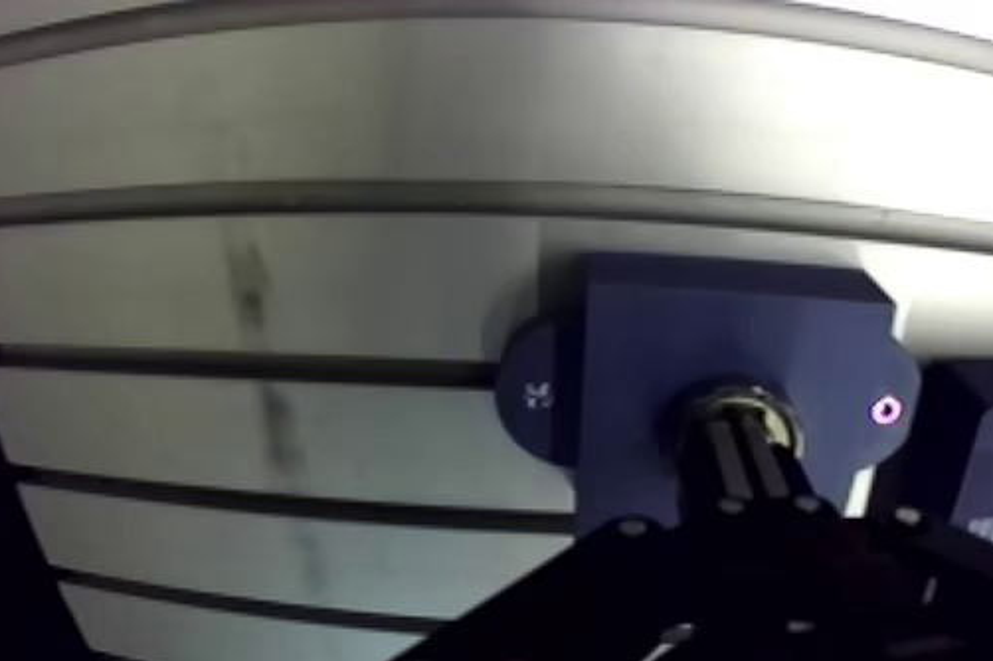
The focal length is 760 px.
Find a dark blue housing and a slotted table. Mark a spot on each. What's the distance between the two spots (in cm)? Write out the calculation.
Dark blue housing: at (626, 357), depth ≈ 17.8 cm
Slotted table: at (359, 121), depth ≈ 17.4 cm
Difference in the image plane ≈ 8.8 cm
Depth difference = 17.8 - 17.4 = 0.4 cm
Total distance = sqrt(difference in the image plane^2 + depth difference^2) = sqrt(8.8^2 + 0.4^2) = 8.8 cm
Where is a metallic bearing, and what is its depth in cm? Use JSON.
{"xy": [748, 406], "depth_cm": 17.7}
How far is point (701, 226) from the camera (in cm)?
18.9
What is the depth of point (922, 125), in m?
0.175
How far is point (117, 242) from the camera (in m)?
0.185
